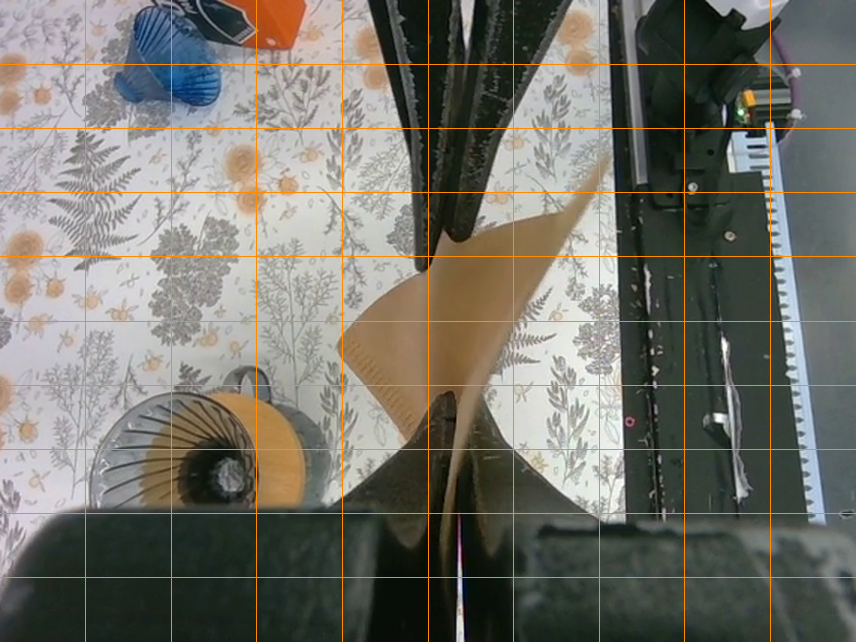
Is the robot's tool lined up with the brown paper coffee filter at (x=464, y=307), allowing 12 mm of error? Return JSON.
{"result": false}
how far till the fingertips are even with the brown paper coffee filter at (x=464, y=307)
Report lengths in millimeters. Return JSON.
{"result_mm": 10}
